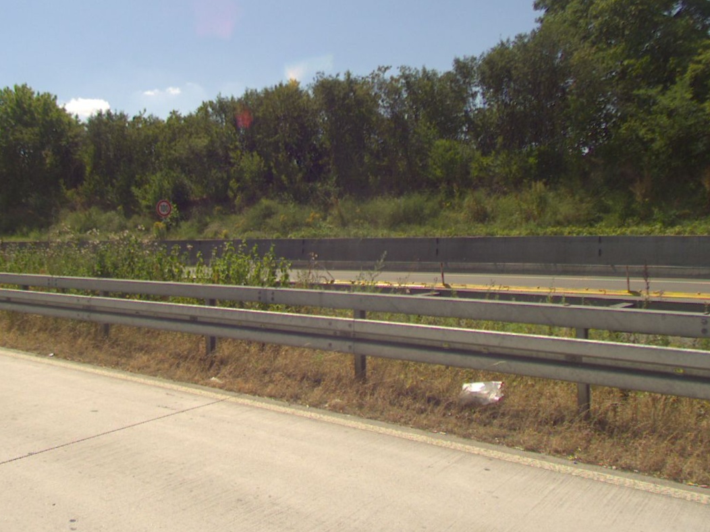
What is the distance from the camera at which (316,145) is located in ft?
92.7

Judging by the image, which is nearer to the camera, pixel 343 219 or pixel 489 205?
pixel 489 205

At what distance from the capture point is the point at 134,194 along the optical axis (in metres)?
32.0

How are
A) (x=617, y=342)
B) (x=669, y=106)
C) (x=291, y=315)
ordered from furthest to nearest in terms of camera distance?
(x=669, y=106) > (x=291, y=315) > (x=617, y=342)

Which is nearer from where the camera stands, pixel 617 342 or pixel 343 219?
pixel 617 342

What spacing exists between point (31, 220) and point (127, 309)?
32.4 metres

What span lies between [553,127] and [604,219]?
6.83 meters

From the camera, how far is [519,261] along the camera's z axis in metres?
20.8

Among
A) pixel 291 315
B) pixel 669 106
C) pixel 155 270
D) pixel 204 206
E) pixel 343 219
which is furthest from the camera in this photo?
pixel 204 206

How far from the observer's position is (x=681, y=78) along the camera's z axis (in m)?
22.0

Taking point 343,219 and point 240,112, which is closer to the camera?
point 343,219

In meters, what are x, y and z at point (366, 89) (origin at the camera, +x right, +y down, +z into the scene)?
(0.40, -6.91, 26.98)

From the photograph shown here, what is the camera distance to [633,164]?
73.0 feet

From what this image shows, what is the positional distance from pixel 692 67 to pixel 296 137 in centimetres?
1502

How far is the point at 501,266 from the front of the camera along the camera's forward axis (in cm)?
2100

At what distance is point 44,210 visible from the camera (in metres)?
36.5

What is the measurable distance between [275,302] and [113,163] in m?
32.9

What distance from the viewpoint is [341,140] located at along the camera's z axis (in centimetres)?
2770

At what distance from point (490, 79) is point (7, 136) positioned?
28.1m

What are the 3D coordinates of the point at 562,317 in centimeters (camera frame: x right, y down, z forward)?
(154, 37, 538)

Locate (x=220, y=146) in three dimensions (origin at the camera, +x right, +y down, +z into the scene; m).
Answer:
(-6.46, -5.57, 31.50)

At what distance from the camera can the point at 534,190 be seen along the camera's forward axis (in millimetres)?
21909

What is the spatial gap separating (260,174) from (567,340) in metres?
24.1
